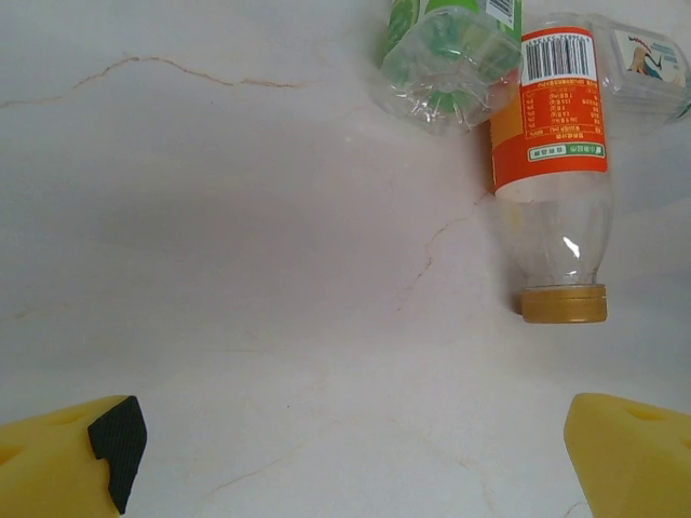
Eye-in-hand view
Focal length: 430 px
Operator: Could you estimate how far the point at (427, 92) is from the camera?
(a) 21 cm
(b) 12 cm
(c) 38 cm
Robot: (a)
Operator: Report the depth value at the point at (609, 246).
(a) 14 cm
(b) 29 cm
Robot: (b)
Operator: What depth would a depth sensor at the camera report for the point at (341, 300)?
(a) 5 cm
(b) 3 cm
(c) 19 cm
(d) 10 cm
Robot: (c)
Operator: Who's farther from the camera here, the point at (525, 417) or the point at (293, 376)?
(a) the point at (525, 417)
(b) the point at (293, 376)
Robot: (a)
